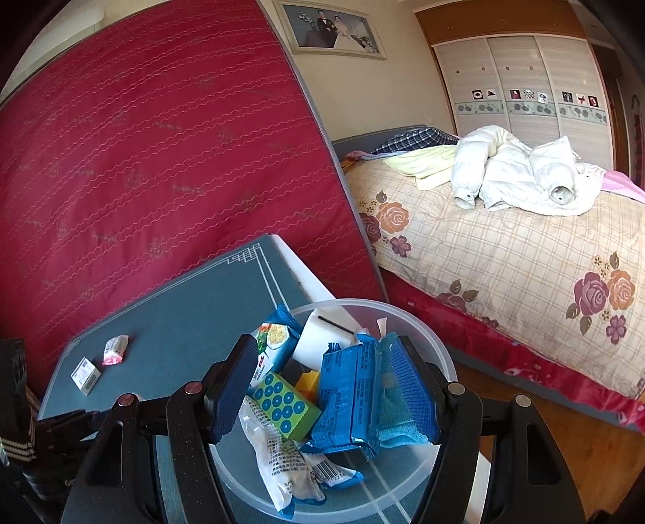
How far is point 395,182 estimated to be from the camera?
0.93m

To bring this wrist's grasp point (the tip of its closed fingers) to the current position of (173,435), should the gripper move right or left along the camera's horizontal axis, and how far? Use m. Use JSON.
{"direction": "left", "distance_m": 0.043}

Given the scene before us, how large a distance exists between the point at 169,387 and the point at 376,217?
2.802 ft

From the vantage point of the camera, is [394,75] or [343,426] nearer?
[343,426]

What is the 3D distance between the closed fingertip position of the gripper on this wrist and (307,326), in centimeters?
9.8

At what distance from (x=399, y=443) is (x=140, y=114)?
958 millimetres

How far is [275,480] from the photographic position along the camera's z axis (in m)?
0.12

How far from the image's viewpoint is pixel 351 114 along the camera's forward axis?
1797mm

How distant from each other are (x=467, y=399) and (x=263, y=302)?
0.34m

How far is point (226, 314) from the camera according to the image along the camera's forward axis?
37.8cm

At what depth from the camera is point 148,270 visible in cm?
61.2

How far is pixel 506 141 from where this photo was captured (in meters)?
0.75

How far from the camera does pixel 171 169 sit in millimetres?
596

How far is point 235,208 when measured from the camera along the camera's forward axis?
2.228 ft

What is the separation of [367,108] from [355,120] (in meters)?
0.22

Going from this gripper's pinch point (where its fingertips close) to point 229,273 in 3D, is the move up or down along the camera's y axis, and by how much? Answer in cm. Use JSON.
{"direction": "up", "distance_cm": 3.6}

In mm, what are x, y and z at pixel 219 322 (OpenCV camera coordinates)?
(-164, 78, 367)

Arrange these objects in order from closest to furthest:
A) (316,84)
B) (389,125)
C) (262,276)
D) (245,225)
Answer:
(262,276), (245,225), (316,84), (389,125)

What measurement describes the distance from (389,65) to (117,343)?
2.97 metres

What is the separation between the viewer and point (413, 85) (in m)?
2.07

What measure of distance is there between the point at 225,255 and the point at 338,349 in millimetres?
472

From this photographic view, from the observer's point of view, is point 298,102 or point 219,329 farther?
point 298,102

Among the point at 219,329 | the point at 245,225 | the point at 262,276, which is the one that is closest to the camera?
the point at 219,329

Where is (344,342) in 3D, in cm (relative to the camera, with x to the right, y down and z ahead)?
(1.8, 5.8, 20.6)

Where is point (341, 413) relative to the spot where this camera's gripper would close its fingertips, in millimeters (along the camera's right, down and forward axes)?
(11, 57, 17)

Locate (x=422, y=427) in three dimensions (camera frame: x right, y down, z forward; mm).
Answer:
(34, 52, 67)

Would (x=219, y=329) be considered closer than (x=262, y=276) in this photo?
Yes
